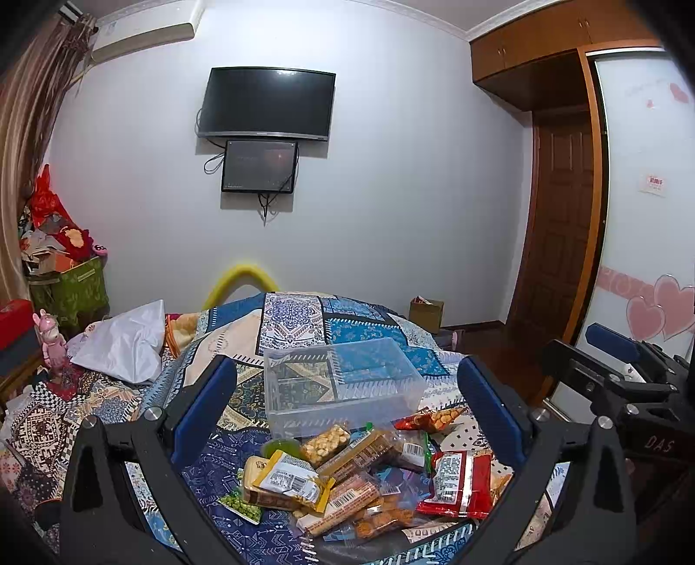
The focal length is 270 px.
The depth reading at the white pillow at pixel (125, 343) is 0.650 meters.
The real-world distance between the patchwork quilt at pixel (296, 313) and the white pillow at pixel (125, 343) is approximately 0.627 meters.
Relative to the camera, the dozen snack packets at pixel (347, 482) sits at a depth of 0.243 meters.
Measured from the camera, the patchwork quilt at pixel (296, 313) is 0.707 meters away.
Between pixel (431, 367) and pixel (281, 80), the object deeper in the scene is pixel (281, 80).
